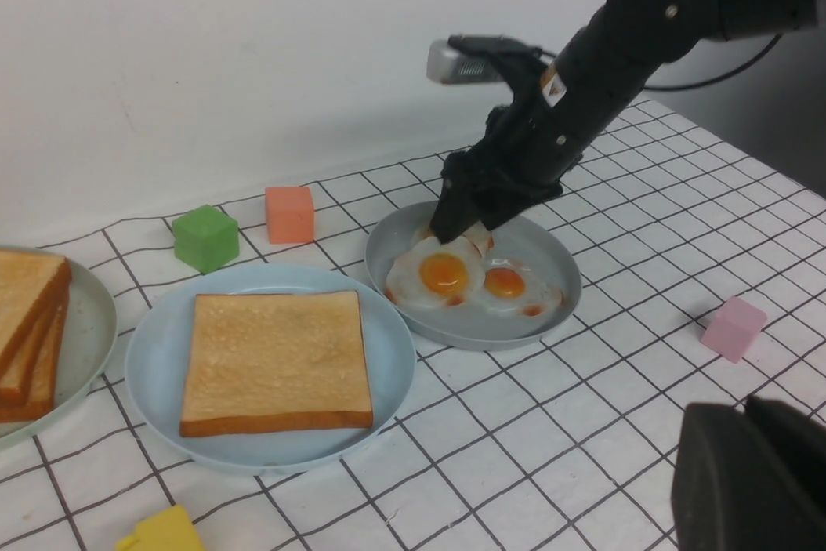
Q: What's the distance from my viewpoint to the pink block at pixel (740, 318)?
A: I'd say 61.7 cm.
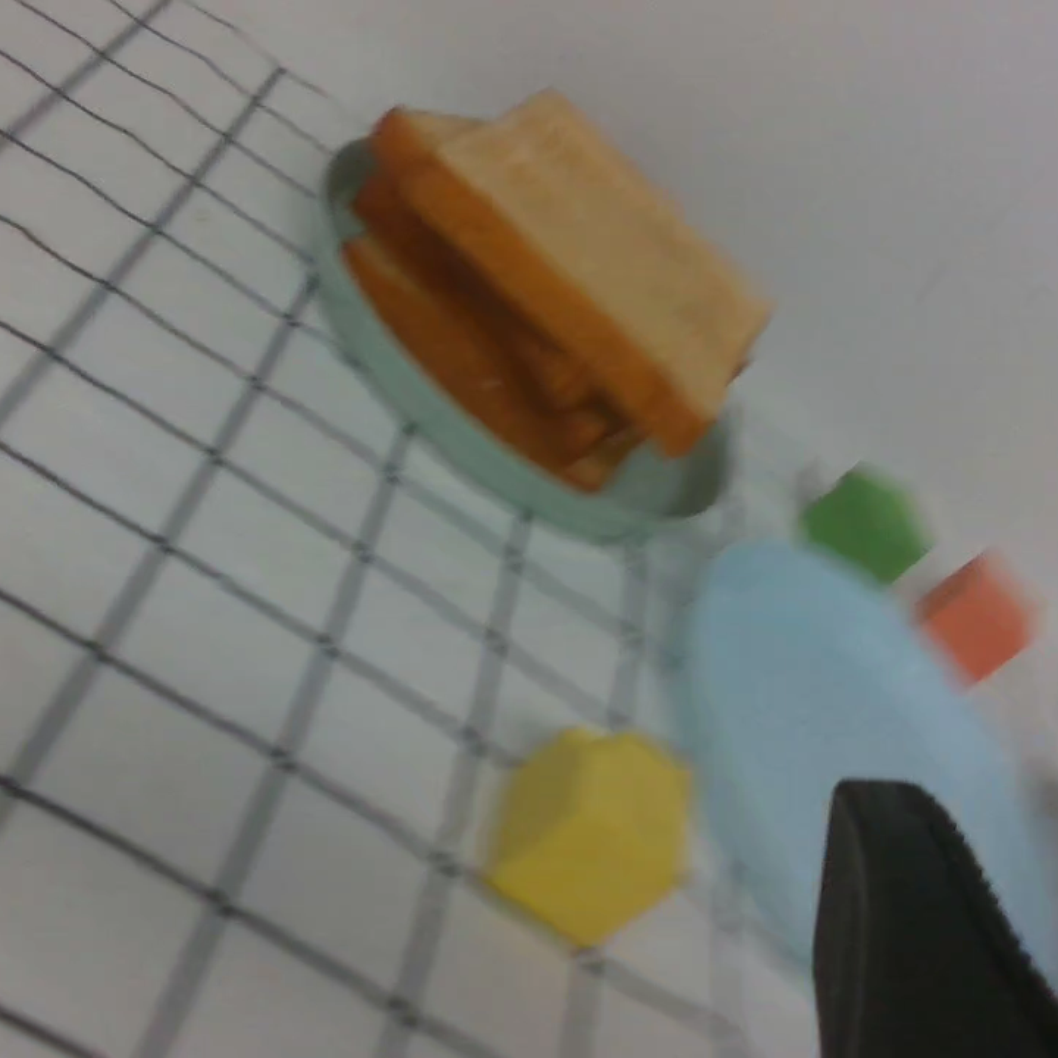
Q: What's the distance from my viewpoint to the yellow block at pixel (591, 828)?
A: I'd say 30.3 cm.
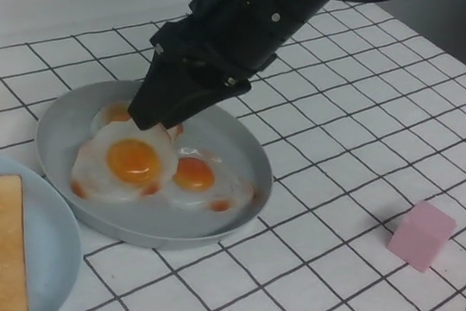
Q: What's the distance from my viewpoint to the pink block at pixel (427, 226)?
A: I'd say 64.2 cm.
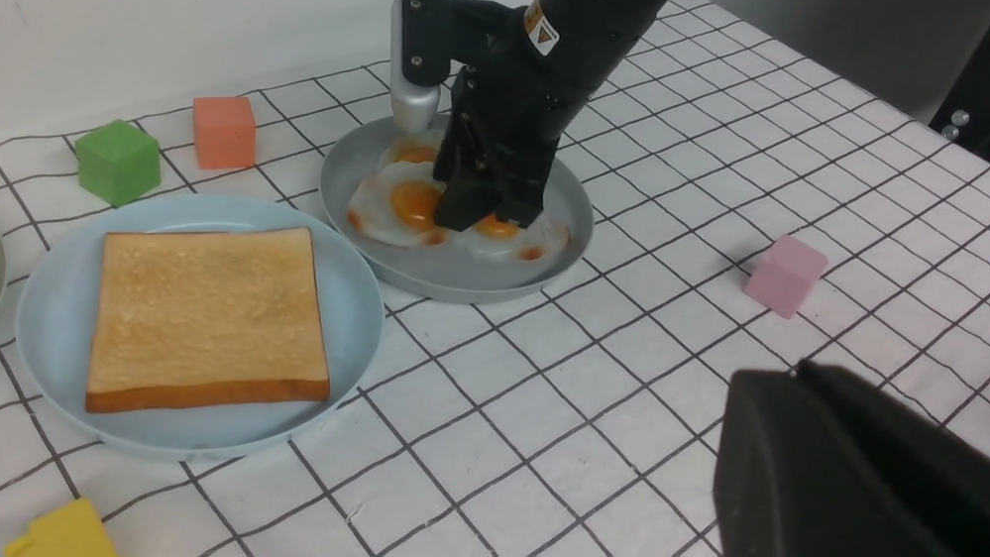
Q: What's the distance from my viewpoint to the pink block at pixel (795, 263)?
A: I'd say 61.8 cm.
